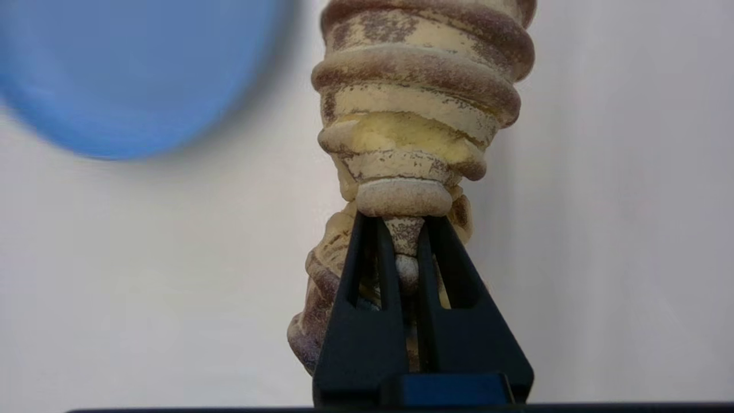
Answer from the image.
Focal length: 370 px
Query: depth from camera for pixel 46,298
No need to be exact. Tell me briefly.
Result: Depth: 259 millimetres.
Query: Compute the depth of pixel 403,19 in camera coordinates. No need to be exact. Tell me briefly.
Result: 93 millimetres.
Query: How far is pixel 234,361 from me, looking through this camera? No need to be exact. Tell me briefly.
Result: About 244 millimetres from the camera.
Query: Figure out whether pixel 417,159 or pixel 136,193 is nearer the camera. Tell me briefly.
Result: Going with pixel 417,159.
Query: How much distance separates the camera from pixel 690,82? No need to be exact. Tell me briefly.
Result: Approximately 182 millimetres.
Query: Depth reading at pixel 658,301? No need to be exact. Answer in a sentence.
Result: It's about 199 millimetres away.
